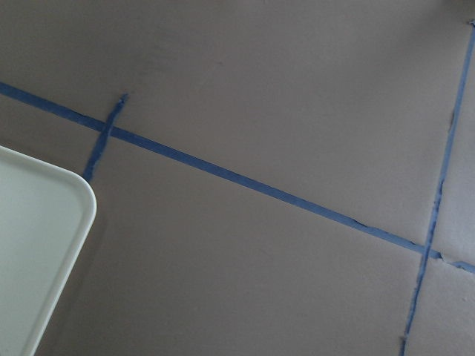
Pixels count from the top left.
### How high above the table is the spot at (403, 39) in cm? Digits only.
0.0

